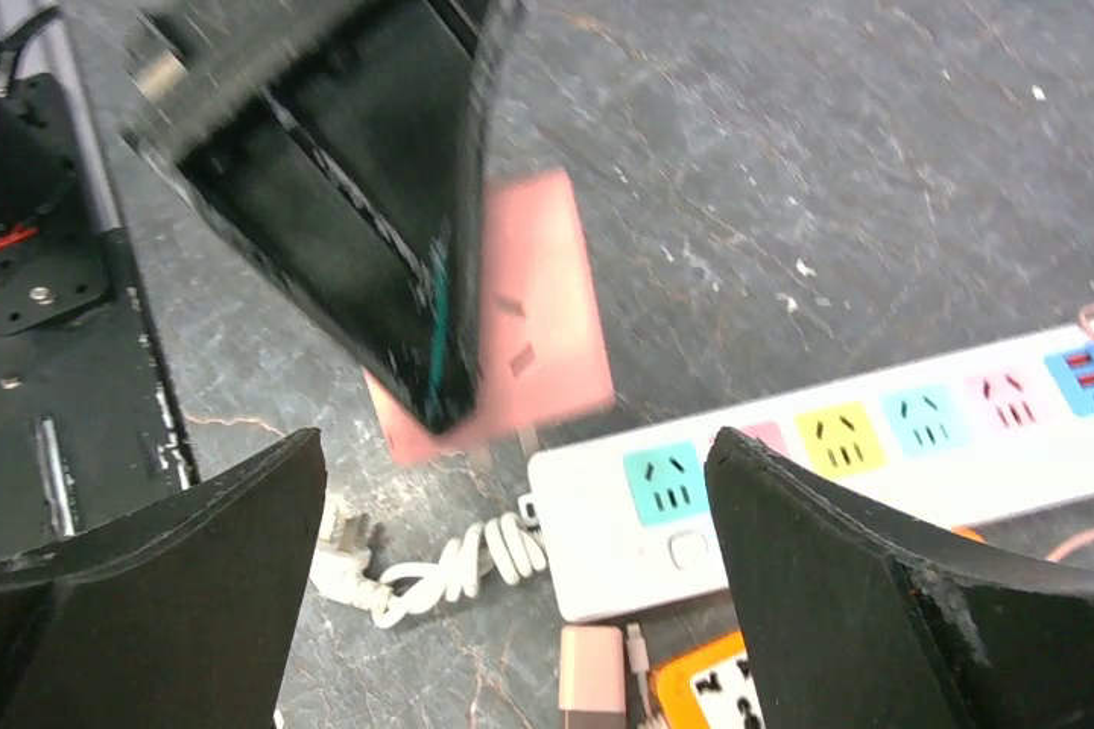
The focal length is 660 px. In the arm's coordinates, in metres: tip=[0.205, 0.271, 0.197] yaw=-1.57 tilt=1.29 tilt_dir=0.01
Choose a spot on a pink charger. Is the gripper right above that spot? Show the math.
Pink charger: at (546, 365)
Going straight down, the gripper lands at: (537, 543)
Offset right in the picture ≈ 0.007 m
Offset up in the picture ≈ 0.020 m
Picture right, in the arm's axes = (cos(yaw), sin(yaw)) = (cos(-1.57), sin(-1.57)) = (0.001, -1.000)
Picture up, in the arm's axes = (-sin(yaw), cos(yaw)) = (1.000, 0.001)
Move = offset right · picture right + offset up · picture up = 0.007 · (0.001, -1.000) + 0.020 · (1.000, 0.001) = (0.020, -0.007) m
Target = tip + move = (0.205, 0.271) + (0.020, -0.007) = (0.225, 0.264) m
Distance to move = √(0.020² + (-0.007)²) = 0.021 m
Lined up (within 0.02 m)? 0.021 ≥ 0.02, so no
